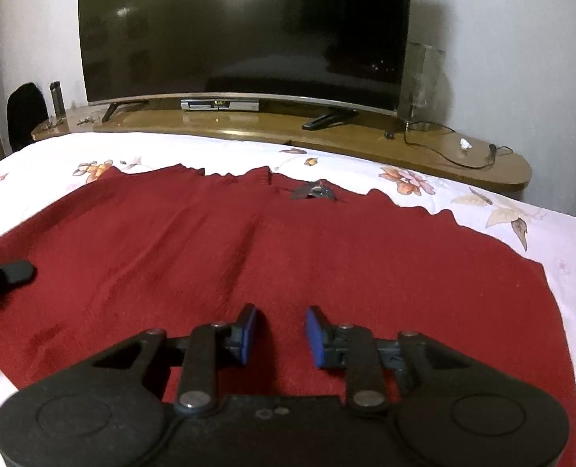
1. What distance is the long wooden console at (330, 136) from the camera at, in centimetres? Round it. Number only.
69
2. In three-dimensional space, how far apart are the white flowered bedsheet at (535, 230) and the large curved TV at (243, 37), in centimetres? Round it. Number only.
81
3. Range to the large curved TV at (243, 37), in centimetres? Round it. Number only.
69
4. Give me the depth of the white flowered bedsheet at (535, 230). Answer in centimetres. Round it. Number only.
27
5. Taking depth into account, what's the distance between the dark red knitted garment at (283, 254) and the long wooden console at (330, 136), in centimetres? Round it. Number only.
57
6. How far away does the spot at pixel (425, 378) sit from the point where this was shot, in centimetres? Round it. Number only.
6
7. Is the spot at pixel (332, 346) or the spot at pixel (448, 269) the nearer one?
spot at pixel (332, 346)
